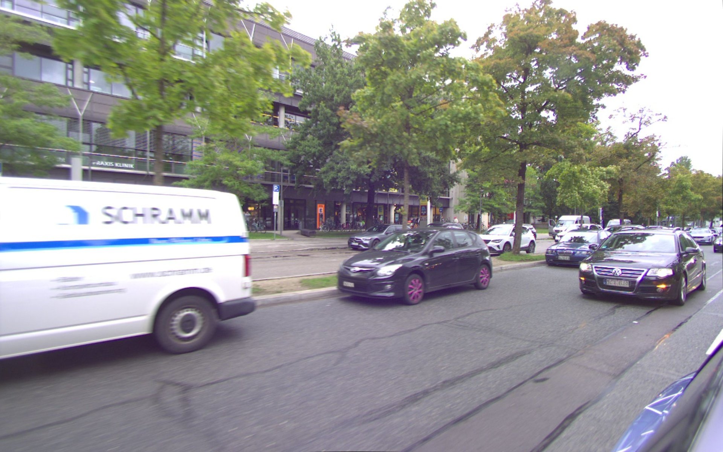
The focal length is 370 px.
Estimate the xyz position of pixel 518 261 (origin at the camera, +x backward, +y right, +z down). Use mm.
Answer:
(-14125, 6127, 1454)

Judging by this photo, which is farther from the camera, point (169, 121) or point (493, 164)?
point (493, 164)

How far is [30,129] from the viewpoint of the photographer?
15.0 metres

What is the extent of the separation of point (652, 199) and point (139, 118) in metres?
35.4

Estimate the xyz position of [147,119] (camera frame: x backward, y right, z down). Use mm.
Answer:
(-6367, -3571, -1671)

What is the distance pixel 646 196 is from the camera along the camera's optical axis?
2868cm

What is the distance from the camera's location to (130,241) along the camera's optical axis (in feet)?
13.4

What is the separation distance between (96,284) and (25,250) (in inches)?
25.7

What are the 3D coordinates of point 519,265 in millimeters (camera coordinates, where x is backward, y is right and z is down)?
(-13711, 5963, 1535)

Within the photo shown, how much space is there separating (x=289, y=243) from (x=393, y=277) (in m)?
14.8

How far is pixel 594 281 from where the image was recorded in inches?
296

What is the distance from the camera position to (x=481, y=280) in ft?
29.0

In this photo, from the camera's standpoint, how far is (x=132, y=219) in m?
4.14

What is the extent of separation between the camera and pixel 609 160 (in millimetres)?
24630

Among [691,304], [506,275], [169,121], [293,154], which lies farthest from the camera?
[293,154]

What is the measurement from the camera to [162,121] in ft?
21.2

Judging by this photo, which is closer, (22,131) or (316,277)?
(316,277)

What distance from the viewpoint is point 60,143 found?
16058mm

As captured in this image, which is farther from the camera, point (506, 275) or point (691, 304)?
point (506, 275)

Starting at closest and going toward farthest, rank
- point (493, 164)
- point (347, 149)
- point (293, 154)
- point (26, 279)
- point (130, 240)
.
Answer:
1. point (26, 279)
2. point (130, 240)
3. point (347, 149)
4. point (493, 164)
5. point (293, 154)

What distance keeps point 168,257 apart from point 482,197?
4071 cm

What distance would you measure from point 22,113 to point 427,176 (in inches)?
853

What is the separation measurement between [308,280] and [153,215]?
4.91 m
